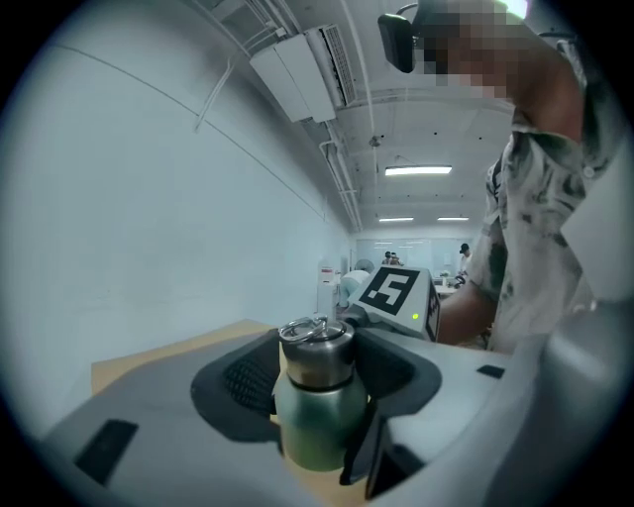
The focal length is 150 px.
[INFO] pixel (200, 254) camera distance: 31 in
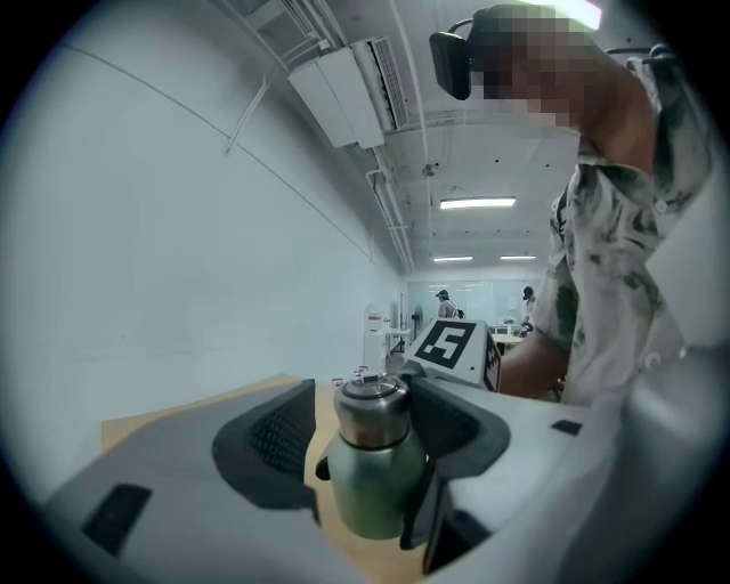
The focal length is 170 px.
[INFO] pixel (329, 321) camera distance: 68 in
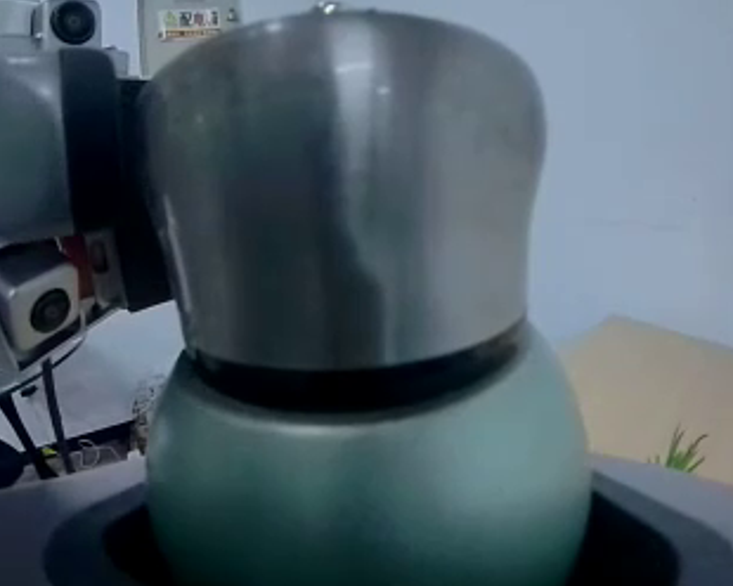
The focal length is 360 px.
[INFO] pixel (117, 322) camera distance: 61 in
